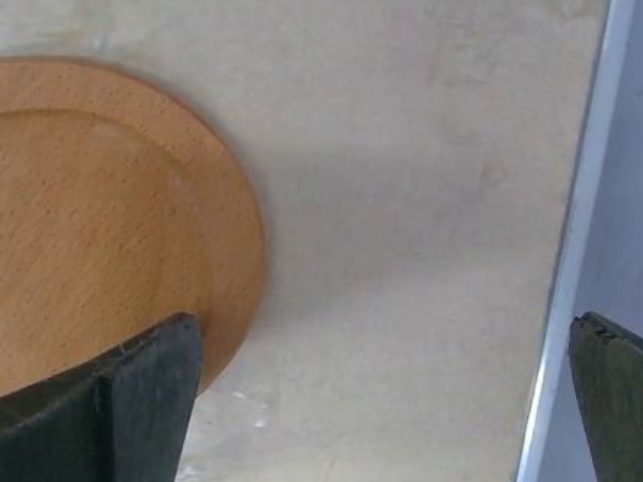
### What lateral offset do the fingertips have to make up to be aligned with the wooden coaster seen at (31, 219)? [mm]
left: 76

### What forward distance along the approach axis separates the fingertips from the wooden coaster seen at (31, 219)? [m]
0.009

